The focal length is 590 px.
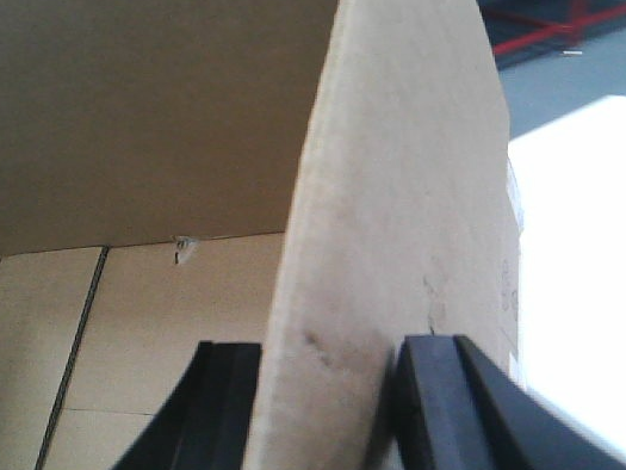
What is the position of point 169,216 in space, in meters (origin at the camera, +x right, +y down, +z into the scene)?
(-0.092, -0.012, 0.378)

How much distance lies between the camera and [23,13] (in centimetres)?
22.8

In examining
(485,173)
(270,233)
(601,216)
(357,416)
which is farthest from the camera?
(601,216)

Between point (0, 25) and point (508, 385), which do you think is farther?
point (0, 25)

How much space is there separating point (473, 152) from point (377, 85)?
92 millimetres

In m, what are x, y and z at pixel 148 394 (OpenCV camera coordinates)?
(-0.101, 0.098, 0.365)

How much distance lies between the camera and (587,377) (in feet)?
1.995

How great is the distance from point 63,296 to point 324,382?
0.399 m

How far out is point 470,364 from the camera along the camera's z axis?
0.306 feet

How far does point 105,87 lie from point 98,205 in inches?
4.88

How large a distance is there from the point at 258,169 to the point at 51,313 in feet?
0.702

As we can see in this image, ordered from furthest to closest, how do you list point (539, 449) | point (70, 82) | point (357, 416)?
point (70, 82) > point (357, 416) > point (539, 449)

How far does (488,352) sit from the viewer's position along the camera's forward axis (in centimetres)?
21.0

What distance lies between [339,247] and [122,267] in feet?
1.210

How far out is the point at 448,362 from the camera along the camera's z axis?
0.095 m

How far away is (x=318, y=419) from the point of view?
0.266 ft

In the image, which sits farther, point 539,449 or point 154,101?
point 154,101

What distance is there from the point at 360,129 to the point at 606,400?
58.5cm

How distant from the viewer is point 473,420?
8.3 centimetres

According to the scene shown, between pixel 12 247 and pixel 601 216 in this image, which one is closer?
pixel 12 247

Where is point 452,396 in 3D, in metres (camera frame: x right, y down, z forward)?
(0.021, 0.024, 0.087)

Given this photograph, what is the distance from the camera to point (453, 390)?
8.9cm

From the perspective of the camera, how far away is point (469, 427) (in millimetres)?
81
